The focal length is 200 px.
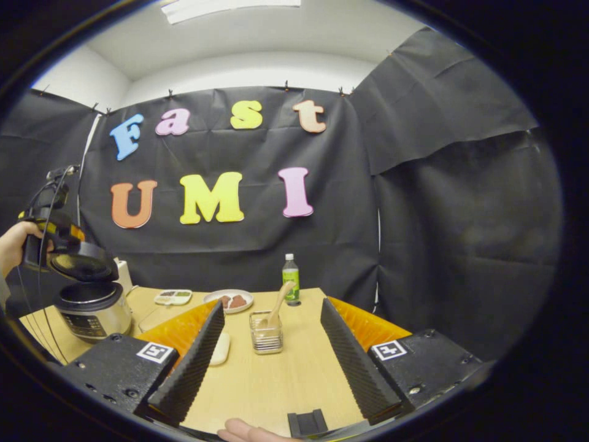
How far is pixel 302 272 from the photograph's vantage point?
41.90 inches

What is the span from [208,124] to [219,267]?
0.984 meters

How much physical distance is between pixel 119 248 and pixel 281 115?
4.446 feet

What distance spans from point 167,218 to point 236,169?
506 millimetres

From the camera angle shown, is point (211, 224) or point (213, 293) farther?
point (211, 224)

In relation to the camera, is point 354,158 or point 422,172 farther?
point 354,158

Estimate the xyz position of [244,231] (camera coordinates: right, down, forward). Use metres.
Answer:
(-0.269, 0.062, 1.038)

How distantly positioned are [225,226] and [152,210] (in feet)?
1.453

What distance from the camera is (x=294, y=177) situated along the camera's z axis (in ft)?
3.585

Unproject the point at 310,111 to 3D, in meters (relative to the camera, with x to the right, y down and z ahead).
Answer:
(0.135, -0.839, 1.143)

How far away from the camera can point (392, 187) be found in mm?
968

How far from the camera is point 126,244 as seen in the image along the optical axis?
779 millimetres

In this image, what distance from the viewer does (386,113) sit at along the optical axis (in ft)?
2.860

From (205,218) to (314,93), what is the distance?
1.256 meters

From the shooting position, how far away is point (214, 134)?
1.016 meters

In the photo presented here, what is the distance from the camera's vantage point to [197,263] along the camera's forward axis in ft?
3.147

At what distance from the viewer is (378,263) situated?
1084mm

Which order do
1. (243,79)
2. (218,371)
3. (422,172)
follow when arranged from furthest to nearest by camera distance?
1. (243,79)
2. (422,172)
3. (218,371)

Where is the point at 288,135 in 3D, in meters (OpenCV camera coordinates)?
(-0.026, -0.590, 1.105)

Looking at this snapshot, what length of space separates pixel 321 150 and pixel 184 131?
845 mm

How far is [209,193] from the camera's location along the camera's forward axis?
1.011m

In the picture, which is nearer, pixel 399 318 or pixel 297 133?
pixel 399 318

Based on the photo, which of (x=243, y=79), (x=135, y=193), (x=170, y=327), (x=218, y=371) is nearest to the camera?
(x=170, y=327)
